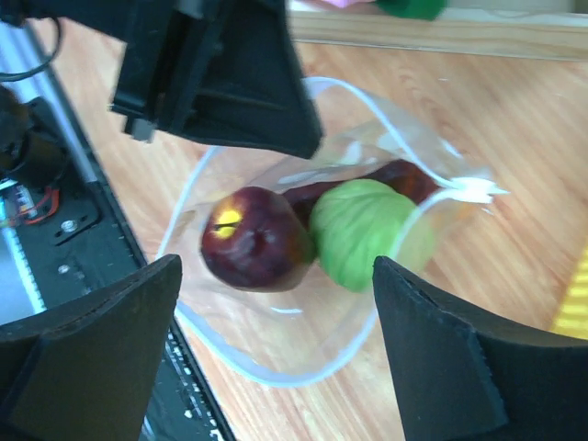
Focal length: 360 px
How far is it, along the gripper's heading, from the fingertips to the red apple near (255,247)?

55 mm

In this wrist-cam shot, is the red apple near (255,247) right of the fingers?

no

